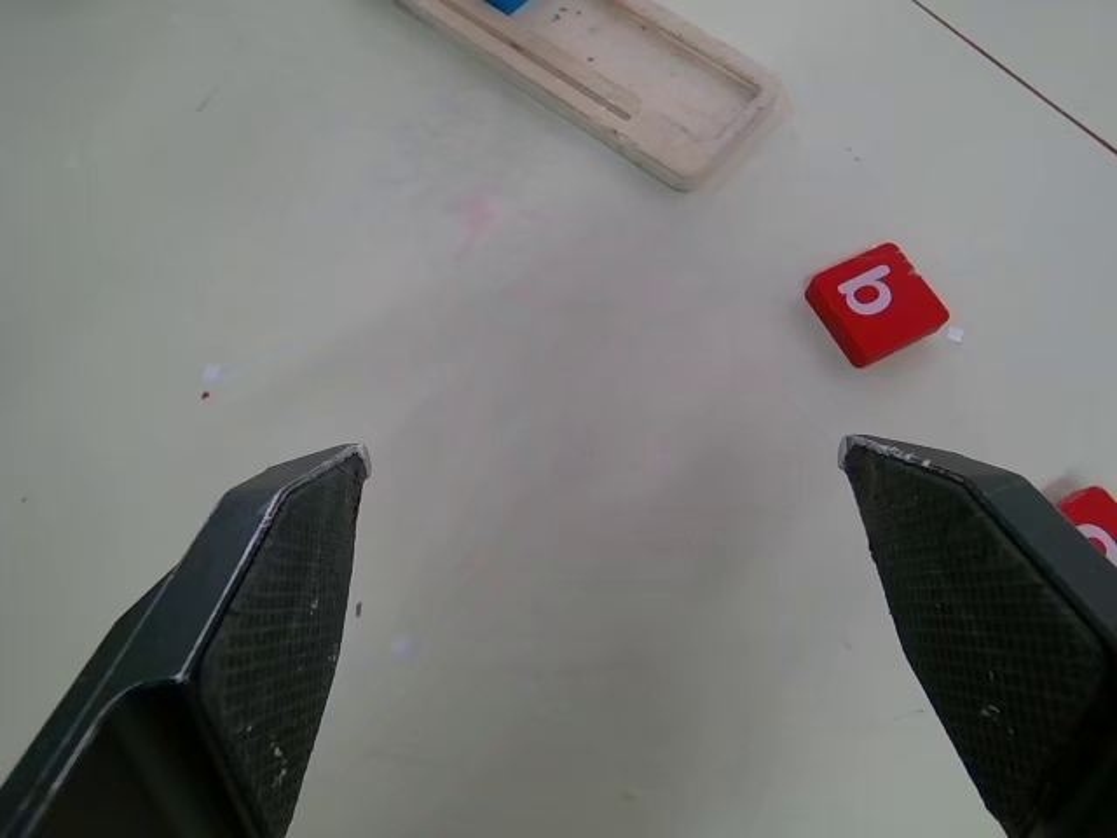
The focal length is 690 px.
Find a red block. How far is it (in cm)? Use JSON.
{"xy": [875, 304], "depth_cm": 19.6}
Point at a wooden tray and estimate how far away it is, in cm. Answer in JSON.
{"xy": [657, 88], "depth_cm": 23.6}
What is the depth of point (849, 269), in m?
0.20
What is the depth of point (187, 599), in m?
0.06
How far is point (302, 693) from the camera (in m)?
0.07
